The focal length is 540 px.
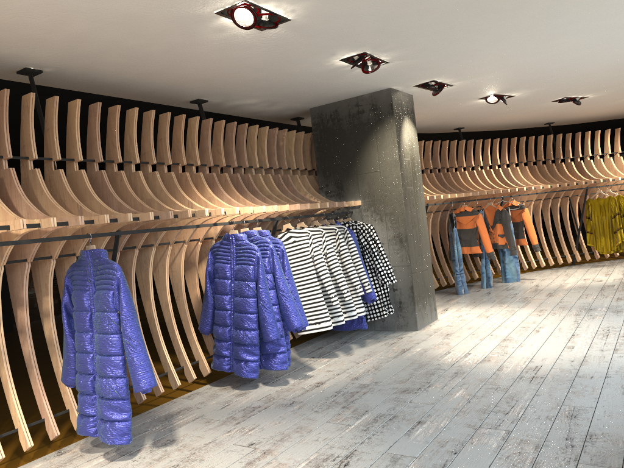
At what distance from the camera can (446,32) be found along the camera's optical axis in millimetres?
4428

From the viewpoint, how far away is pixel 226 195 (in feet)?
17.6

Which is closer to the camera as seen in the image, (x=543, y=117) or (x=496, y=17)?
(x=496, y=17)

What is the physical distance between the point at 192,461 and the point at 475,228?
6.32 meters

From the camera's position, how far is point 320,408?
393 cm

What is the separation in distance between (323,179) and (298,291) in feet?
6.17

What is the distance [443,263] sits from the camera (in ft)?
29.8

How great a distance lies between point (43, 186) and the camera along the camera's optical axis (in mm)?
3886

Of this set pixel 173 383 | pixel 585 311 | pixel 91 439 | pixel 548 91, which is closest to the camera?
pixel 91 439

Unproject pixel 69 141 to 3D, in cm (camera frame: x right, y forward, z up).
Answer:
(-192, 427, 66)

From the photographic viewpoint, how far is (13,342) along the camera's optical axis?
8.69 m

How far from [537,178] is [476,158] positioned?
1305 millimetres

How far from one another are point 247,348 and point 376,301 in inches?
74.8

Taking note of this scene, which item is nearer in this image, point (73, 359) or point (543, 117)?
point (73, 359)

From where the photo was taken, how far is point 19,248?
3.76 metres

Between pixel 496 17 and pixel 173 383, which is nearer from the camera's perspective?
pixel 496 17

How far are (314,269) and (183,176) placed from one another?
154cm

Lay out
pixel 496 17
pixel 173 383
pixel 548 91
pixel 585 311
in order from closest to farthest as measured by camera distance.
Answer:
1. pixel 496 17
2. pixel 173 383
3. pixel 585 311
4. pixel 548 91

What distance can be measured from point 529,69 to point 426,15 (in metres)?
2.58

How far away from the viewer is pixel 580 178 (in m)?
10.1

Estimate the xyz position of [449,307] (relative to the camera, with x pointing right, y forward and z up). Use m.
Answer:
(1.87, 7.36, -1.13)

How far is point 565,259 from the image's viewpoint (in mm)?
11519

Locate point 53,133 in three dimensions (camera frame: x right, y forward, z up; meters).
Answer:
(-1.95, 4.08, 0.69)
